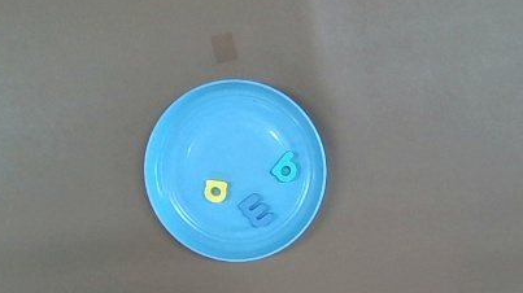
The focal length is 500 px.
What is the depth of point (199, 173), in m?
0.564
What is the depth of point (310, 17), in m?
0.542
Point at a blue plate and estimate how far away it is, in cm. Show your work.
Position in the image: (235, 161)
Edges: (144, 171), (326, 171)
Size in the image = 326 - 144 = 182 px
Real size ~ 19.8 cm
Depth = focal length * real size / size in the image = 500 * 19.8 / 182 = 54.4 cm
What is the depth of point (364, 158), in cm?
56.8
